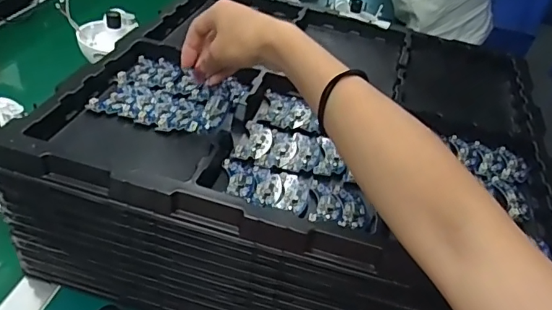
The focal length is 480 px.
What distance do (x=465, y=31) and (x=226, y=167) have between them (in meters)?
0.97

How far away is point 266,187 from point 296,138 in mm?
88

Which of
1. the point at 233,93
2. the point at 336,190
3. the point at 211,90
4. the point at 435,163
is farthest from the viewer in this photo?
the point at 233,93

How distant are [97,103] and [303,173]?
0.758ft

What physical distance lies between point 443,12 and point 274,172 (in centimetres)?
86.4

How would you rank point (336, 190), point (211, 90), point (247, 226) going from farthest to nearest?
point (211, 90), point (336, 190), point (247, 226)

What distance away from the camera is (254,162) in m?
0.49

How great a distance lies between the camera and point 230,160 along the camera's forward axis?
48.4 centimetres

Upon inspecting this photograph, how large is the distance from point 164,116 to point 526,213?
0.39 meters

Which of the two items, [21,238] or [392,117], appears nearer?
[392,117]

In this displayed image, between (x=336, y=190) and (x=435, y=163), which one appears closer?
(x=435, y=163)

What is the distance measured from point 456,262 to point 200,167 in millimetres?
240

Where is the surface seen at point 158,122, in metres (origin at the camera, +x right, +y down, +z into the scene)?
(-0.123, -0.033, 0.522)

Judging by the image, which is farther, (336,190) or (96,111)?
(96,111)

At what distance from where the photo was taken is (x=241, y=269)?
0.43 m

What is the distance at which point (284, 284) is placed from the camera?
1.401 feet

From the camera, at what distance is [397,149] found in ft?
1.08

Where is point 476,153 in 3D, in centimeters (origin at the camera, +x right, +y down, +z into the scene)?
(23.0, -0.1, 54.9)

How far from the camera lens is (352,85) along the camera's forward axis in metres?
0.37

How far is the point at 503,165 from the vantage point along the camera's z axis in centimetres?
53.2

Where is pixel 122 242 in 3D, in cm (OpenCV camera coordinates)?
(-14.5, 8.4, 46.0)

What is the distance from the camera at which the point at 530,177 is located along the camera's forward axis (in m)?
0.52

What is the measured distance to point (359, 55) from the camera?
2.540 ft
